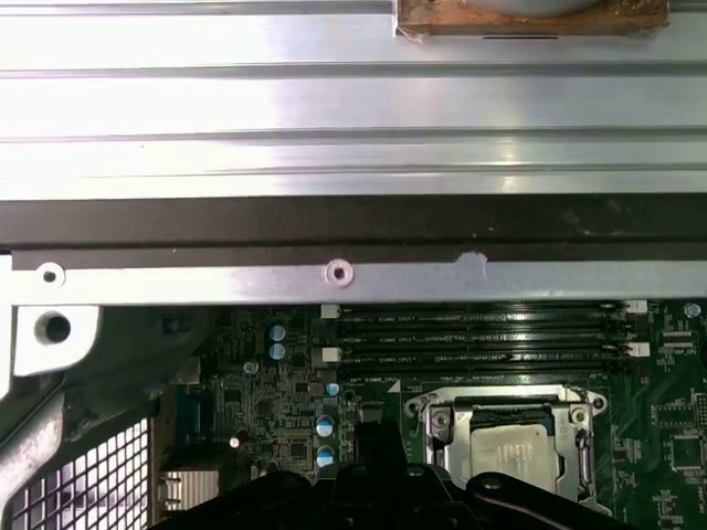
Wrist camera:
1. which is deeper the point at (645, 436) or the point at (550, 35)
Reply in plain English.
I think the point at (550, 35).
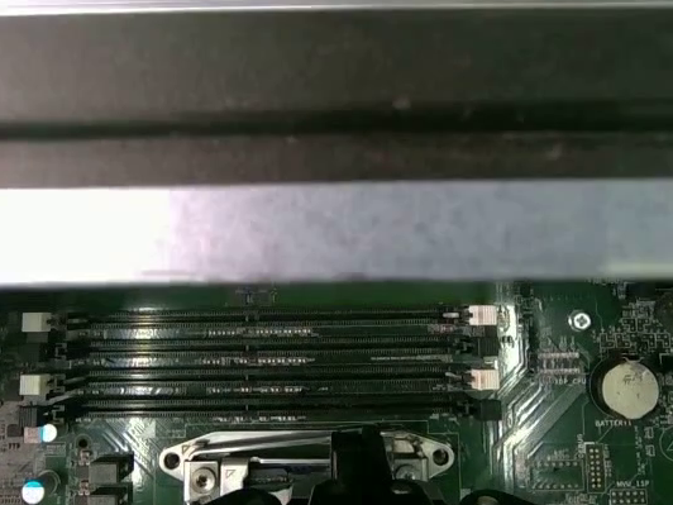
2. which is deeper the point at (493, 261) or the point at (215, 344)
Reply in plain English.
I think the point at (215, 344).
